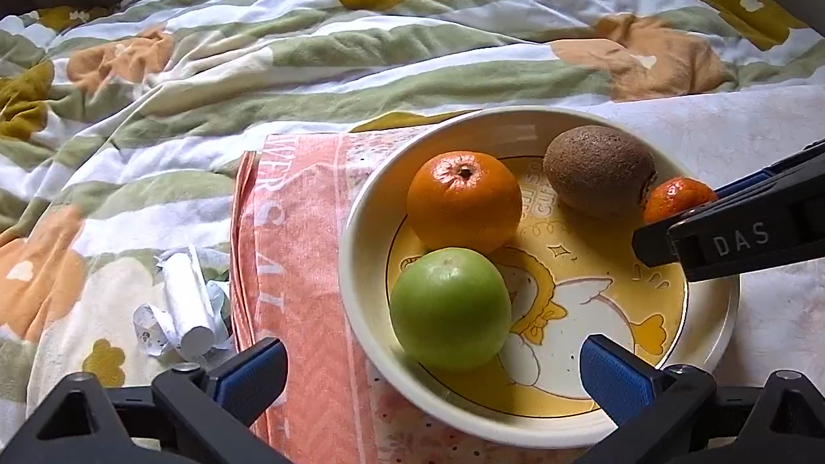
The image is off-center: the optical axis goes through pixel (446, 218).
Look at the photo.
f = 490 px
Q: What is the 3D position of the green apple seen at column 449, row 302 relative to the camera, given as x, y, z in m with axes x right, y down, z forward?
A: (0.006, 0.028, 0.191)
